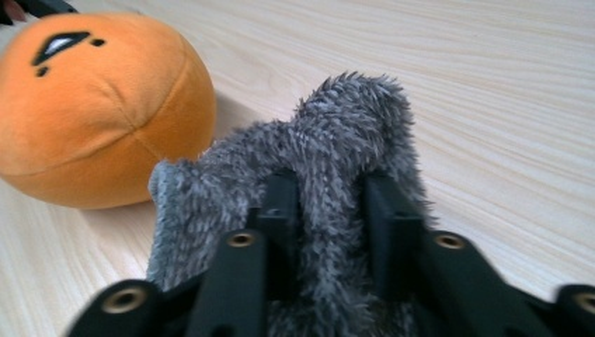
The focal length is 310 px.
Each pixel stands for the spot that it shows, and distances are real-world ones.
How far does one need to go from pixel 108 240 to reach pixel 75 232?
1.11 inches

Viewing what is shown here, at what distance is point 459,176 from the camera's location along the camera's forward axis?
6.99 inches

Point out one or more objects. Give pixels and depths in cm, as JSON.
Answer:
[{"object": "grey cloth", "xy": [337, 153], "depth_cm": 9.4}, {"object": "plush toy", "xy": [98, 106], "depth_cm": 14.1}]

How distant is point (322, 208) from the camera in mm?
87

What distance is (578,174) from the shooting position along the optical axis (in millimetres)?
167

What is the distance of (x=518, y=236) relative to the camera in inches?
5.94

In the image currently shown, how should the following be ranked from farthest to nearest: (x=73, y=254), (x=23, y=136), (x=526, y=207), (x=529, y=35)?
(x=529, y=35)
(x=73, y=254)
(x=526, y=207)
(x=23, y=136)

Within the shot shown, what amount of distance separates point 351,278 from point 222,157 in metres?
0.060

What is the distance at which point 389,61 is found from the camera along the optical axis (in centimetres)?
25.8

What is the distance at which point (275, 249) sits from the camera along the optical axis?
0.075 m

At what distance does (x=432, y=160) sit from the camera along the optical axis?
0.616 ft

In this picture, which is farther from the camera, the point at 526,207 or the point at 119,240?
the point at 119,240

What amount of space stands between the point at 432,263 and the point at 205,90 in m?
0.156

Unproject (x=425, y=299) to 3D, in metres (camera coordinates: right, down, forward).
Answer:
(0.028, 0.028, 0.065)

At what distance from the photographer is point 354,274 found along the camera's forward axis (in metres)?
0.083

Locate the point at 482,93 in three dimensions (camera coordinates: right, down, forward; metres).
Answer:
(0.134, -0.055, 0.218)

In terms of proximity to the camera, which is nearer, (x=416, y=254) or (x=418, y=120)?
(x=416, y=254)
